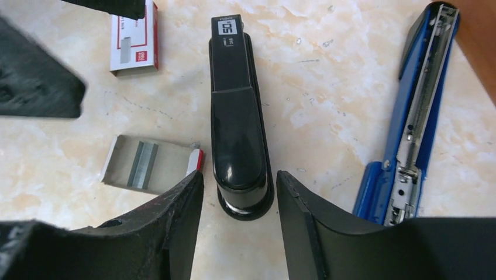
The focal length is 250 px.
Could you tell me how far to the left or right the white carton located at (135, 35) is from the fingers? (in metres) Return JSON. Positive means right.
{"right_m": -0.095}

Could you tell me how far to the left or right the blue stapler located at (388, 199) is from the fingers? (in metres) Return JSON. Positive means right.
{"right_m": 0.090}

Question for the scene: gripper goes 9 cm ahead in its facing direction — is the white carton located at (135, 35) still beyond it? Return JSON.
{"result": true}

